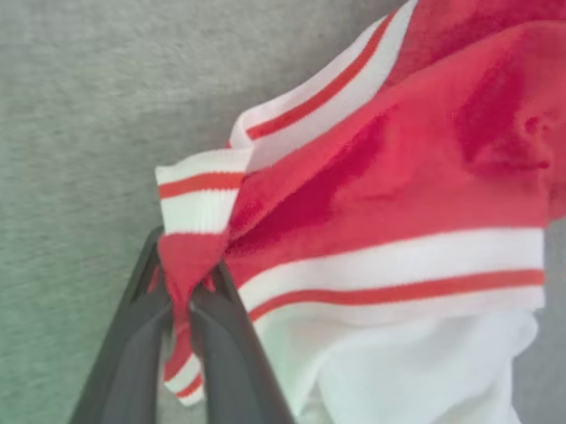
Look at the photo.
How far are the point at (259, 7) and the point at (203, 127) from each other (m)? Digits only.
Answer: 0.039
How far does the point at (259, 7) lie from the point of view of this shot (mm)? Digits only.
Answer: 115
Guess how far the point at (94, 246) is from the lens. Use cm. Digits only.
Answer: 10.4
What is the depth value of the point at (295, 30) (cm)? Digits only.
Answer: 12.1
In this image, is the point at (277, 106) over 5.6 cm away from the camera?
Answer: yes
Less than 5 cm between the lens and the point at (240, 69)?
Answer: no
